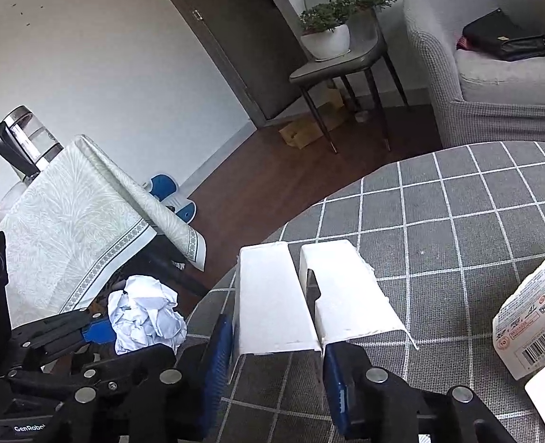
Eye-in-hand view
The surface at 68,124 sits 1.4 m from the camera.
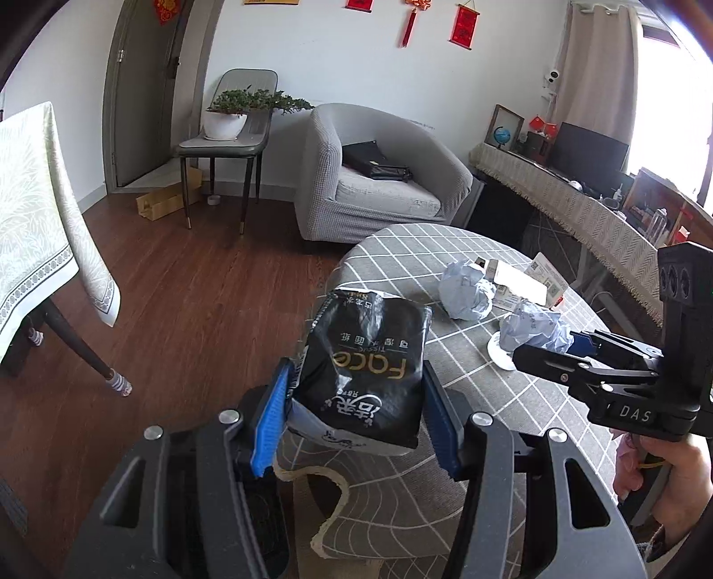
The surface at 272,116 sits 1.2 m from the camera.
